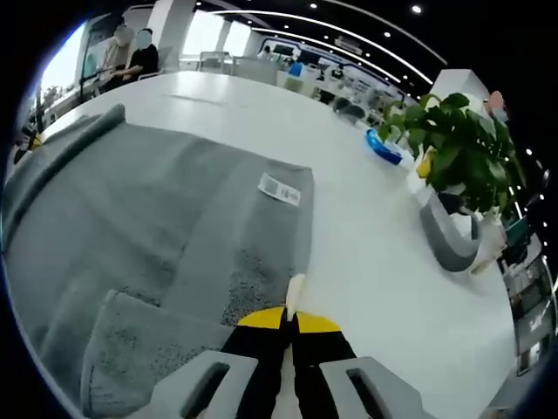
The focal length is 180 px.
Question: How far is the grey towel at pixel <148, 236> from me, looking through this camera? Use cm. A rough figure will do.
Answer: approx. 12 cm

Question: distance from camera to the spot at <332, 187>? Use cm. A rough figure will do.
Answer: approx. 25 cm

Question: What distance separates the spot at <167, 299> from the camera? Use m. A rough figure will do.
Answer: approx. 0.09 m

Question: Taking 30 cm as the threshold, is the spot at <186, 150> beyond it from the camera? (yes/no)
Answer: no

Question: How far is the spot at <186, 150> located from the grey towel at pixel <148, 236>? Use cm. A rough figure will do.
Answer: approx. 13 cm

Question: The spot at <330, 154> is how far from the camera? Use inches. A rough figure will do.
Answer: approx. 13 in

